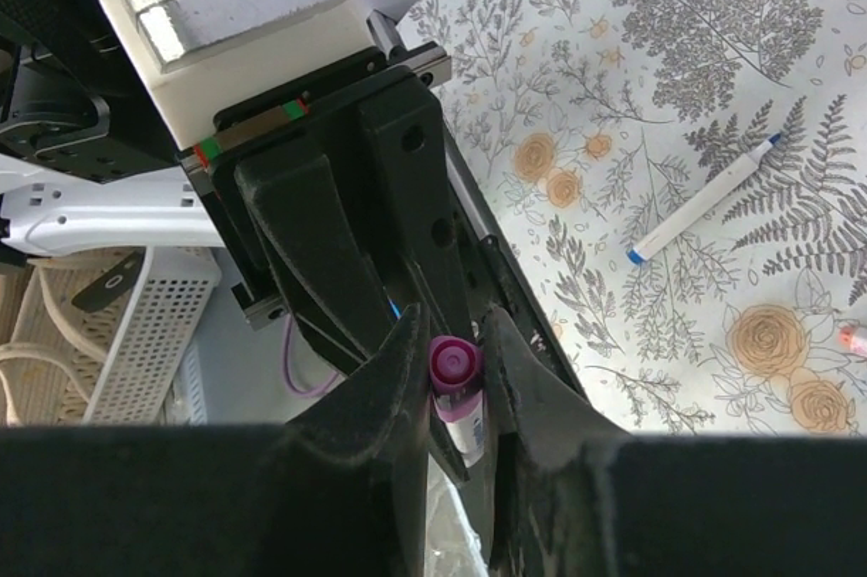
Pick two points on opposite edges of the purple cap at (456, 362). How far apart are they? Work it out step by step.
True span ≈ 1.1 cm
Endpoints: (456, 338), (456, 391)
Apparent span = 391 - 338 = 53 px
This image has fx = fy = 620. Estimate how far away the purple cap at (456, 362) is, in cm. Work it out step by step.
Distance from the camera = focal length * true span / apparent span = 620 * 1.1 / 53 = 12.9 cm
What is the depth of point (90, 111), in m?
0.237
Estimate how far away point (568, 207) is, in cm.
44.5
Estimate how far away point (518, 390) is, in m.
0.091
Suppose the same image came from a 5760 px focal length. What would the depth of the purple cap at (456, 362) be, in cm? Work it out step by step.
Distance from the camera = focal length * true span / apparent span = 5760 * 1.1 / 53 = 119.5 cm
